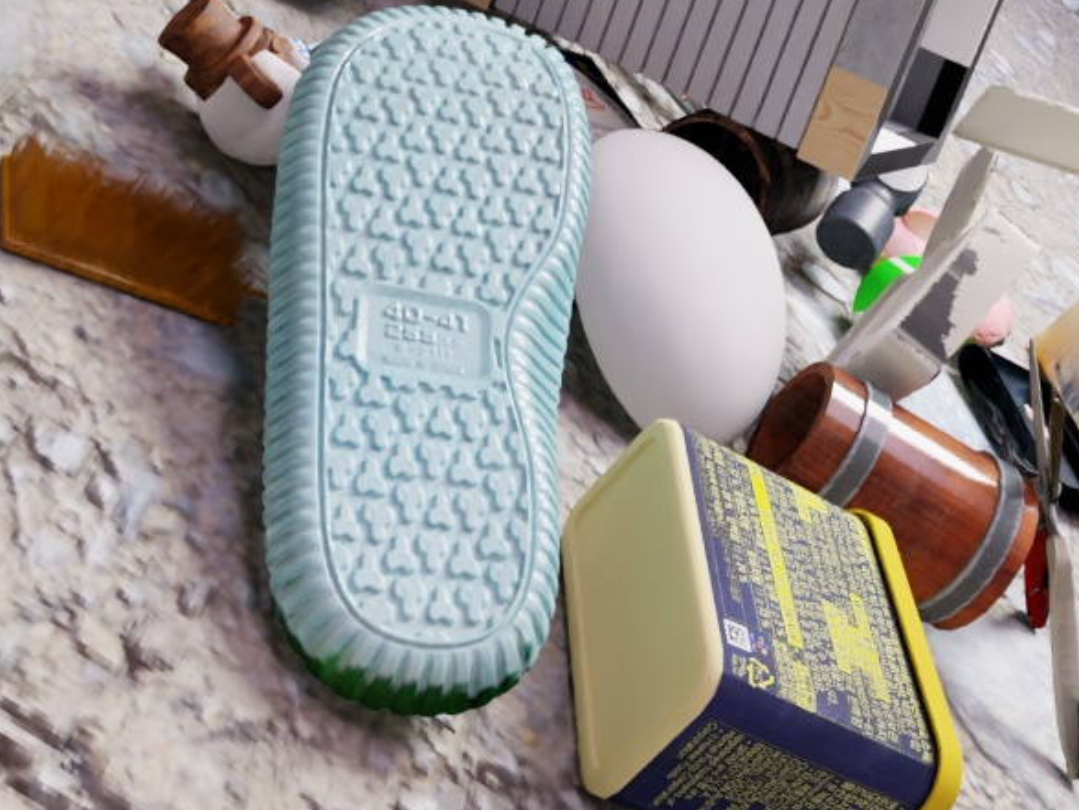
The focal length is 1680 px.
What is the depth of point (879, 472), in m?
0.727
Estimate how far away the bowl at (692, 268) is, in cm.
74.4
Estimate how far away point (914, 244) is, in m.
1.061
